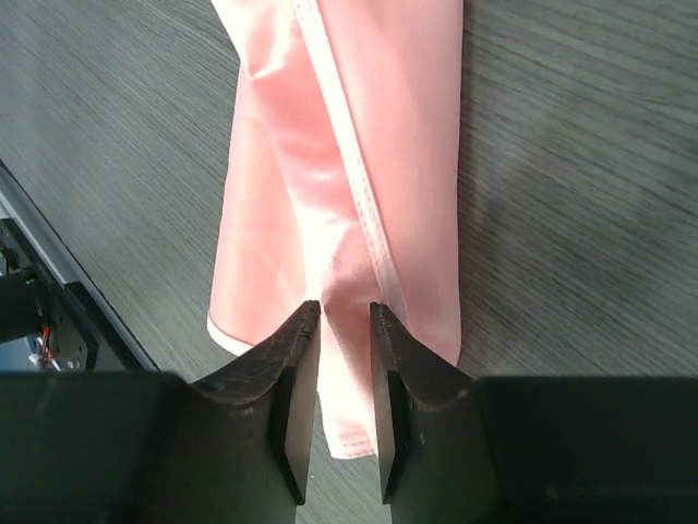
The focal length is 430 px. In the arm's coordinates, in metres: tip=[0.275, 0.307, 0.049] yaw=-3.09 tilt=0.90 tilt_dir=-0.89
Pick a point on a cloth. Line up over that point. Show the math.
Cloth: at (338, 218)
Going straight down, the gripper lands at: (342, 313)
Error right in the picture ≈ -0.003 m
Error up in the picture ≈ 0.033 m
Picture right, in the arm's axes = (cos(yaw), sin(yaw)) = (cos(-3.09), sin(-3.09)) = (-0.999, -0.052)
Picture up, in the arm's axes = (-sin(yaw), cos(yaw)) = (0.052, -0.999)
Move = error right × picture right + error up × picture up = -0.003 × (-0.999, -0.052) + 0.033 × (0.052, -0.999) = (0.005, -0.033) m
Target = tip + move = (0.275, 0.307) + (0.005, -0.033) = (0.280, 0.274) m
Length of the move = √(0.005² + (-0.033)²) = 0.033 m
Lined up to begin with (within 0.02 m)? 0.033 ≥ 0.02, so no
